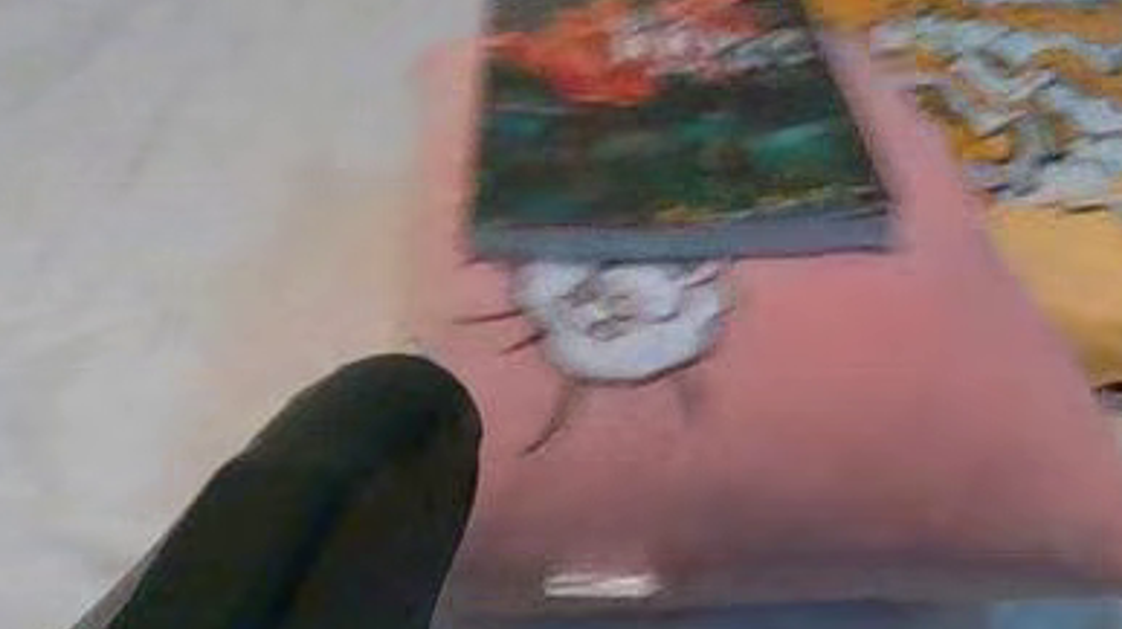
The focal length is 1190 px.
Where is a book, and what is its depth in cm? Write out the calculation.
Position in the image: (662, 120)
Endpoints: (480, 128), (848, 109)
Size in pixels = sqrt((848 - 480)^2 + (128 - 109)^2) = 368 px
Real size: about 13.6 cm
Distance from the camera = focal length * real size / size in pixels = 1190 * 13.6 / 368 = 44.0 cm
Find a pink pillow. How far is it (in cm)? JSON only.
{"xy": [836, 424], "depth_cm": 35.1}
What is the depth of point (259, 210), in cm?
63.0
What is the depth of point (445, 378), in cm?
10.1
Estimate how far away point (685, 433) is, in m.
0.34
